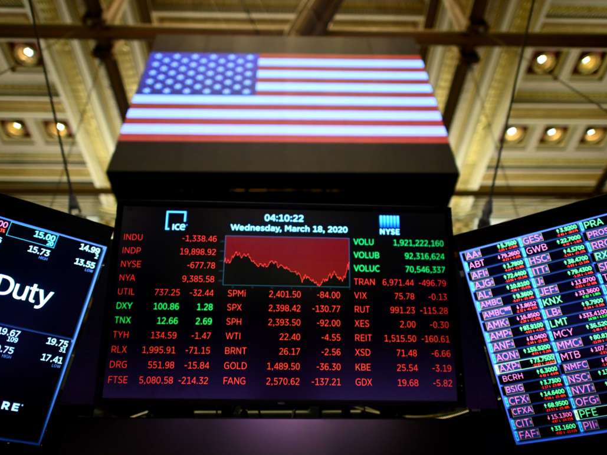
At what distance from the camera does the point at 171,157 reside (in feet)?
10.6

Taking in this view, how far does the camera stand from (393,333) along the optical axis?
2.69 metres

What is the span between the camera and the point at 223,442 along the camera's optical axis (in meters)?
2.56

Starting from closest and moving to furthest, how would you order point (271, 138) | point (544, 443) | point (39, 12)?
point (544, 443) < point (271, 138) < point (39, 12)

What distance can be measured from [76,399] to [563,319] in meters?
2.53

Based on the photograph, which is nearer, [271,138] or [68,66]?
[271,138]

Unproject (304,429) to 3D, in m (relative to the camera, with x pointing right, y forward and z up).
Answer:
(0.01, 2.60, -0.99)

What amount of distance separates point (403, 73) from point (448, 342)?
2.18 metres

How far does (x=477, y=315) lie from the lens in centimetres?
284

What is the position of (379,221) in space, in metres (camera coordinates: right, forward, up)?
(0.42, 2.94, 0.03)

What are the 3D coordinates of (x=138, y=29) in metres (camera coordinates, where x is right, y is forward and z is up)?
(-2.10, 6.78, 2.52)

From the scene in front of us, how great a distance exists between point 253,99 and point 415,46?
1588 mm

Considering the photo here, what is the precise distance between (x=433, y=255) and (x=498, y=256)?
356 millimetres

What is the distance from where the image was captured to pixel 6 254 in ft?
8.27

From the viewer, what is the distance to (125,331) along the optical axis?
104 inches

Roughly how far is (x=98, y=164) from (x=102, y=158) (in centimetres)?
16

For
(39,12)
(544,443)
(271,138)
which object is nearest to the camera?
(544,443)

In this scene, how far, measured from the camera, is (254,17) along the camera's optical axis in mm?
8428

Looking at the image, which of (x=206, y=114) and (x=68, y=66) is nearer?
(x=206, y=114)

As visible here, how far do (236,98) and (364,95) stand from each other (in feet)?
2.97

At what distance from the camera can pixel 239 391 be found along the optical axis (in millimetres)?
2548

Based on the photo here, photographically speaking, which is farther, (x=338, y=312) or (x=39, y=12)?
(x=39, y=12)

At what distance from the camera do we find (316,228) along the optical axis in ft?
9.54
